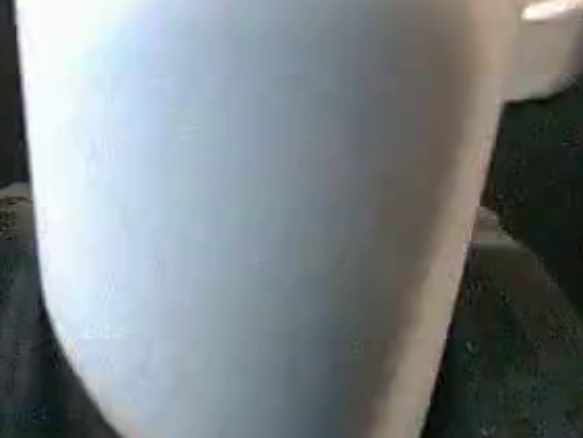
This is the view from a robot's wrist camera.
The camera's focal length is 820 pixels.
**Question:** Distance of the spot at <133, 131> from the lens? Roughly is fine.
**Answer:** Roughly 6 cm.

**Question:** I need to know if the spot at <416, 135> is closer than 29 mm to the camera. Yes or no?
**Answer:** No

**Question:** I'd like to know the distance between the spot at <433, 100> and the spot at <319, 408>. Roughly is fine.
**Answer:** roughly 3 cm

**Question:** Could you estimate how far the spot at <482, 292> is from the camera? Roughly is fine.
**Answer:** That's 8 cm.

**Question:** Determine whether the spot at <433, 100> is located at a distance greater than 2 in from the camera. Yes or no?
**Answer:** Yes

